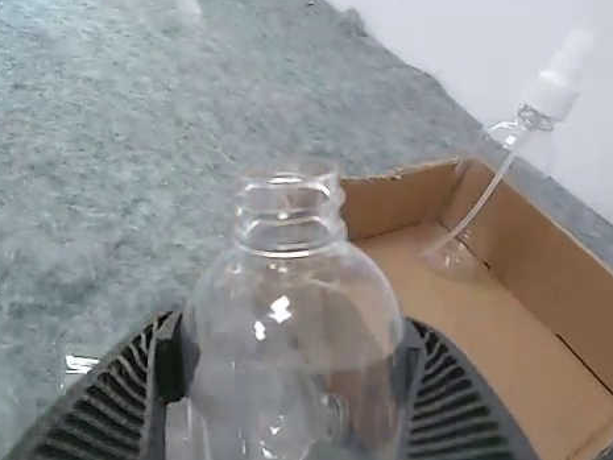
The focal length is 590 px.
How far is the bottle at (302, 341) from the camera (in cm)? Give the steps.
Real size ≈ 4.2 cm
Opposite edges: (184, 344), (402, 339)
Apparent size = √((402 - 184)² + (344 - 339)²) = 218 px
Distance = focal length × real size / apparent size = 590 × 4.2 / 218 = 11.4 cm
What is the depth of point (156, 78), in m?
0.40
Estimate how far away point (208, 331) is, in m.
0.11
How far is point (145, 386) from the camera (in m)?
0.10
